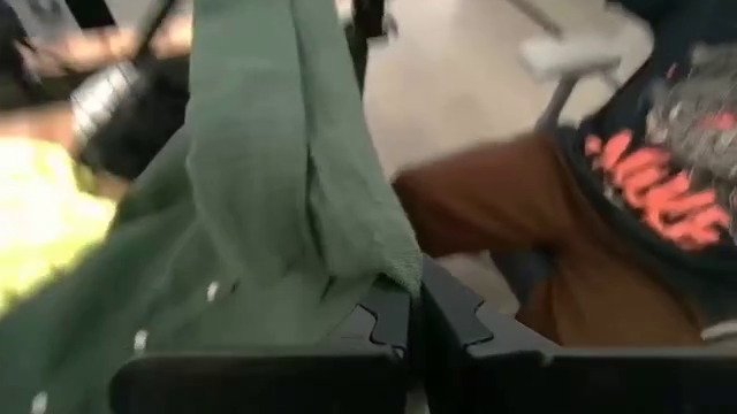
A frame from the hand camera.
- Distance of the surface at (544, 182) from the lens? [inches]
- 28.2 in or so.
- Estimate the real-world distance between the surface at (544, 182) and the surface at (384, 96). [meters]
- I'd say 1.141 m.
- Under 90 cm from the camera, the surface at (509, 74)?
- no
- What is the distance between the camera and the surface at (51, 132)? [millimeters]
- Roughly 555 mm.
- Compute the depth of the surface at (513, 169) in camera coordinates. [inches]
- I'd say 29.2 in.
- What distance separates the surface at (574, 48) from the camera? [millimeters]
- Roughly 772 mm from the viewpoint.
